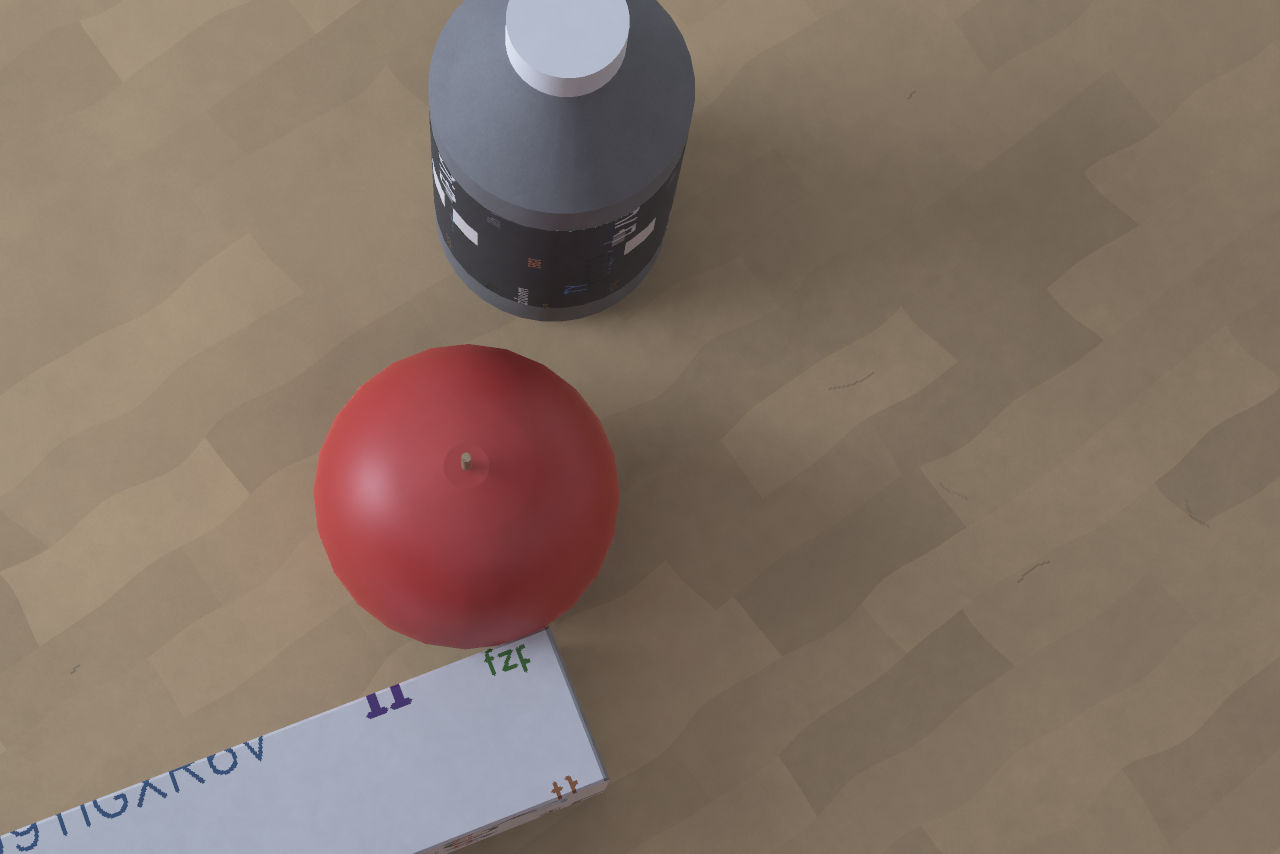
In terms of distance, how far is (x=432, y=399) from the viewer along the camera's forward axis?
2.252ft

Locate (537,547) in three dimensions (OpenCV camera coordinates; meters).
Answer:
(-0.027, 0.031, 0.683)

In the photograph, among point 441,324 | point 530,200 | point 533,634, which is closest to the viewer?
point 530,200

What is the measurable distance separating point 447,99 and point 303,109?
0.124 metres

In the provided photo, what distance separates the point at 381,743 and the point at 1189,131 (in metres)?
0.308

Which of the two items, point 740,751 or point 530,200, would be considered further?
point 740,751

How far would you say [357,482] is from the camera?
26.99 inches

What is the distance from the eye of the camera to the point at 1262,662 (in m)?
0.758

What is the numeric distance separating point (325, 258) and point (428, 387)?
96 mm

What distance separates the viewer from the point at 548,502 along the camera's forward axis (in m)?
0.683

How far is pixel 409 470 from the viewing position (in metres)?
0.679

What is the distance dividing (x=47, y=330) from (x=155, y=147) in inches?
2.50

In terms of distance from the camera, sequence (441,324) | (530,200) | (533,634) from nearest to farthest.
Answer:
1. (530,200)
2. (533,634)
3. (441,324)

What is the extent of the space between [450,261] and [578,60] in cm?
14.9

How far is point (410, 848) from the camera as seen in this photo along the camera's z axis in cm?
69.4

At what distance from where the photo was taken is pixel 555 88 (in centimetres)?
63.6

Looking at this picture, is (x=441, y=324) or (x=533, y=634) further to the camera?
(x=441, y=324)

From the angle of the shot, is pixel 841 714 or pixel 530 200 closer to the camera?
pixel 530 200

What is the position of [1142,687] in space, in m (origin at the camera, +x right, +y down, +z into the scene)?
(0.145, 0.075, 0.754)

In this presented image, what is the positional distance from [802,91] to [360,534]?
206 millimetres

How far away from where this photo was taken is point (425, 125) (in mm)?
780

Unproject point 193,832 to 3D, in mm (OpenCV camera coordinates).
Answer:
(-118, 107, 692)

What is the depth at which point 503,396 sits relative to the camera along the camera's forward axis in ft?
2.259
